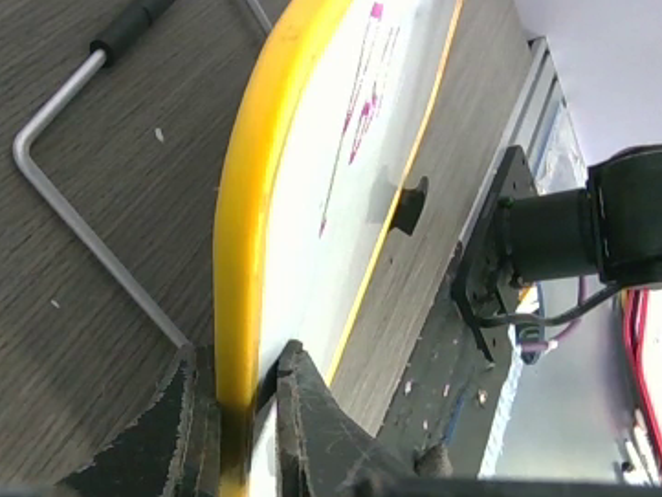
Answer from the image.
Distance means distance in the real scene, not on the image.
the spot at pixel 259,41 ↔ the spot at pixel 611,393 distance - 61.7cm
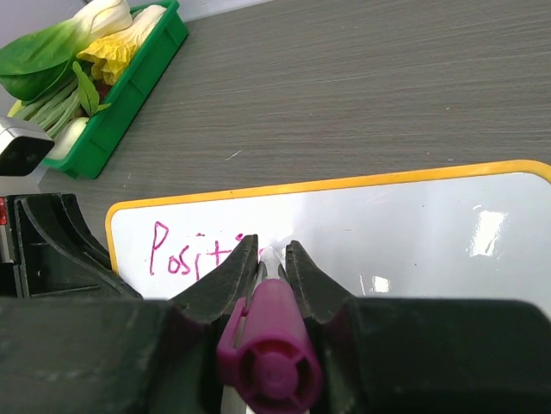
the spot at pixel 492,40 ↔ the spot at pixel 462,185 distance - 29.7cm
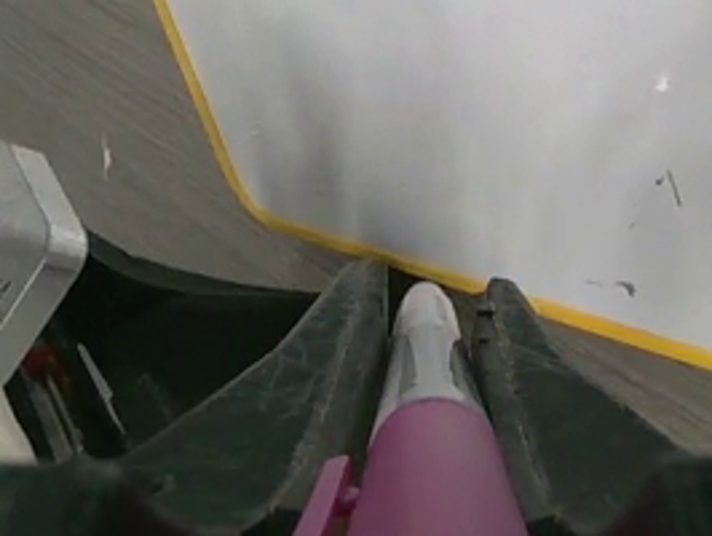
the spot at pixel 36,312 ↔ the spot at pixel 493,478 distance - 16.2cm
